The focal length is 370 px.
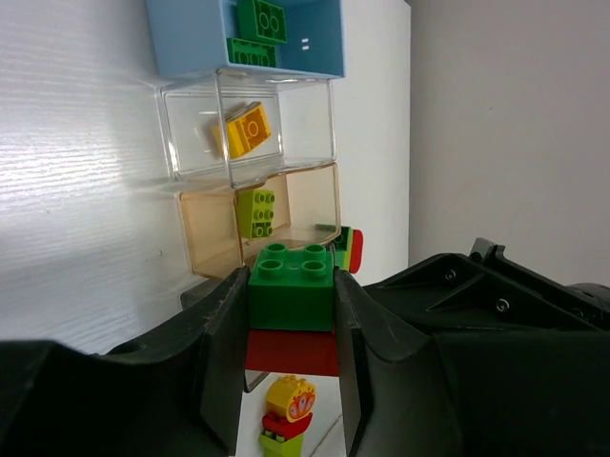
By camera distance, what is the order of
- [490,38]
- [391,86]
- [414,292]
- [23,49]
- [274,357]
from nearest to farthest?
[274,357]
[414,292]
[23,49]
[391,86]
[490,38]

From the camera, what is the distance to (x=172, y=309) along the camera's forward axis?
0.307 m

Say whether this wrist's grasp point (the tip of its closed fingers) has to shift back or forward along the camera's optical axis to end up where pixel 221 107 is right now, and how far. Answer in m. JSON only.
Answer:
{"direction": "forward", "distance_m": 0.101}

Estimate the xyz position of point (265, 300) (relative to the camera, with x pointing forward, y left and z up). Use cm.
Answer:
(13.4, 1.6, -2.6)

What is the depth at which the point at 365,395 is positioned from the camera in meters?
0.067

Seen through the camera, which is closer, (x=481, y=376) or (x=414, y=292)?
(x=481, y=376)

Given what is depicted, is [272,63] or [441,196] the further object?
[441,196]

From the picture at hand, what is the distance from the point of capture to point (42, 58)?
8.43 inches

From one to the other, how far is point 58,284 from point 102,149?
91 millimetres

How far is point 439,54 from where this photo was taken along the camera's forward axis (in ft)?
2.582

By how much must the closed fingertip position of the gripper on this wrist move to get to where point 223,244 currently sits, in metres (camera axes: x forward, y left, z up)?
(0.138, 0.059, 0.007)

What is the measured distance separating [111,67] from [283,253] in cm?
19.6

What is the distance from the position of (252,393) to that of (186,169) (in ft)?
0.827

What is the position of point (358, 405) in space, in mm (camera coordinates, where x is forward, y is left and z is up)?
(74, -10, -35)

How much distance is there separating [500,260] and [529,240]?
0.684m

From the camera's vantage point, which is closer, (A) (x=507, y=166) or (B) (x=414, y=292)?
(B) (x=414, y=292)

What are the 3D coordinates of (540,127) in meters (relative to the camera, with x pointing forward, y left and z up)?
(0.724, -0.455, 0.200)

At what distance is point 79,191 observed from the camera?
237 mm

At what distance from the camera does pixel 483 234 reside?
0.820 m

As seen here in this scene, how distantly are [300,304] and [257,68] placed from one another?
0.637 feet

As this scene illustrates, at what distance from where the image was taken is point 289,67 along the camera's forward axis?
0.393 metres

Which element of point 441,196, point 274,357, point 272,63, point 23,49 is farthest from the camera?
point 441,196

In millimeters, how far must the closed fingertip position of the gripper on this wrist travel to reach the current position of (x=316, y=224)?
276

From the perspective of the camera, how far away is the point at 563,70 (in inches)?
27.03

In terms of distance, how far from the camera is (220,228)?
284 mm

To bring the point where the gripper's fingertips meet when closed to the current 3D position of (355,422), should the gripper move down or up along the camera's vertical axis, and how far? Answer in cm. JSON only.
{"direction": "down", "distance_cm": 2.4}

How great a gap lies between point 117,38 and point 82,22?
2.3 cm
